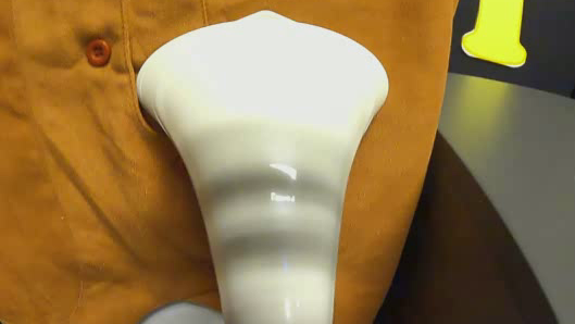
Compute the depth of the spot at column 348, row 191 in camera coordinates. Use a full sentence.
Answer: The camera sees the spot at column 348, row 191 at a depth of 0.171 metres.
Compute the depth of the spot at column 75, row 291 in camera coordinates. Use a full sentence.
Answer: The camera sees the spot at column 75, row 291 at a depth of 0.180 metres.
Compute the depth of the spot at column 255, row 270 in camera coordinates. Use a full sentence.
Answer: The camera sees the spot at column 255, row 270 at a depth of 0.100 metres.
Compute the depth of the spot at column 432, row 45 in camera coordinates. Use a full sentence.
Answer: The camera sees the spot at column 432, row 45 at a depth of 0.141 metres.
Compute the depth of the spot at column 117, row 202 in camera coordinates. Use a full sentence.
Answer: The camera sees the spot at column 117, row 202 at a depth of 0.155 metres.
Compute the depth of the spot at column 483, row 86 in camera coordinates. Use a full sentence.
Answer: The camera sees the spot at column 483, row 86 at a depth of 0.246 metres.
